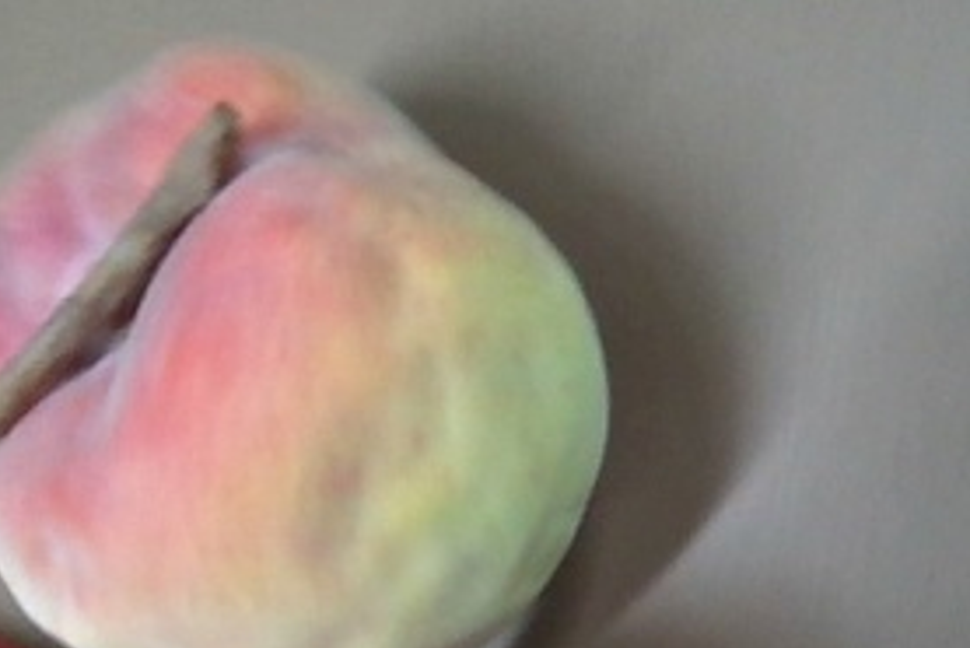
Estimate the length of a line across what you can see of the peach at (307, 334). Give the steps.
True size ≈ 7.4 cm
Endpoints: (61, 639), (447, 163)
Size in the image = √((447 - 61)² + (639 - 163)²) = 613 px
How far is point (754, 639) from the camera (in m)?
0.192
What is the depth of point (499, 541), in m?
0.153
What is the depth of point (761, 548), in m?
0.191
